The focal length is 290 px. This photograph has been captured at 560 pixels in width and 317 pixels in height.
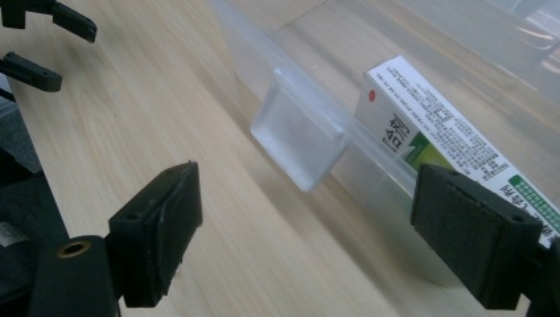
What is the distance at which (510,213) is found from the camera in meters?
0.066

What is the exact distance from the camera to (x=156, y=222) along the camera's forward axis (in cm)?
6.8

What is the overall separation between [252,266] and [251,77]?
17.2 cm

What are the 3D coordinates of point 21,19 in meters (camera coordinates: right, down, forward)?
(-0.262, -0.142, 0.291)

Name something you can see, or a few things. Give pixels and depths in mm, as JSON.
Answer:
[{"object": "carton", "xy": [436, 139], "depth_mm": 158}]

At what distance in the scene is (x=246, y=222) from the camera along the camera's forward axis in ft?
0.804

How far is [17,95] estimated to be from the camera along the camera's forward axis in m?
0.327

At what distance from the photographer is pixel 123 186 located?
0.269m

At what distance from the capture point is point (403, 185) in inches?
6.02

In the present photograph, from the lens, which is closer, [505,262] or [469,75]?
[505,262]

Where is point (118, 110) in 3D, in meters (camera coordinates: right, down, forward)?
(-0.174, -0.052, 0.308)

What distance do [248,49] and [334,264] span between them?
19.2cm

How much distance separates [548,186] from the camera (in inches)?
9.33

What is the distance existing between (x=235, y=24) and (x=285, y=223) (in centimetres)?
16.1

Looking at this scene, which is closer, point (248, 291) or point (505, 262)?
point (505, 262)

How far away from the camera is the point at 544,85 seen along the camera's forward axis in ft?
0.906

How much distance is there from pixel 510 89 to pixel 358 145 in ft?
0.724

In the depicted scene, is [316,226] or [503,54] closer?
[316,226]
